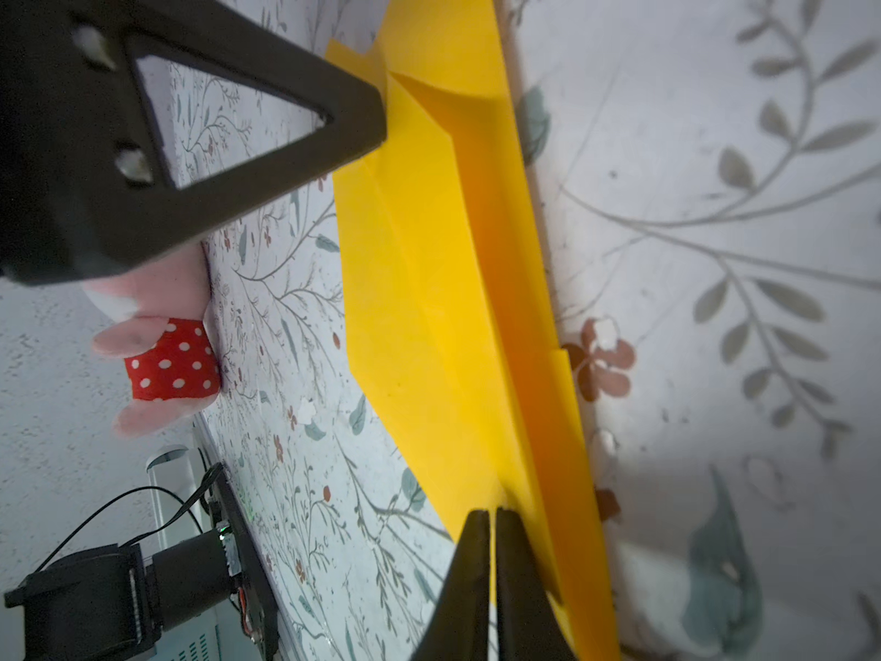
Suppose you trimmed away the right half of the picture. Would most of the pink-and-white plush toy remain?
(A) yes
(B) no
A
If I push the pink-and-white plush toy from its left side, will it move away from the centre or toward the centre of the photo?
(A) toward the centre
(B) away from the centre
A
